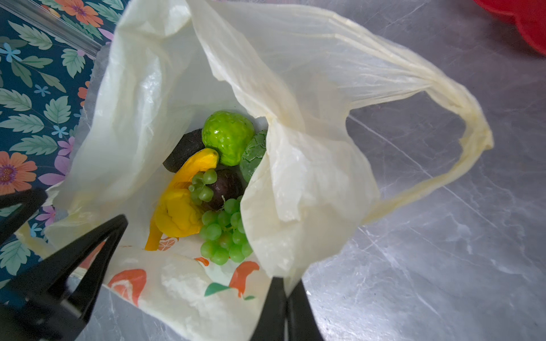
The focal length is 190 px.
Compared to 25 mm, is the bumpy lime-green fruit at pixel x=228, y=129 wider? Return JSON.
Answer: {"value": true}
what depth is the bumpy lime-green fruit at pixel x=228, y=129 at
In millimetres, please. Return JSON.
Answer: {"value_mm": 250}
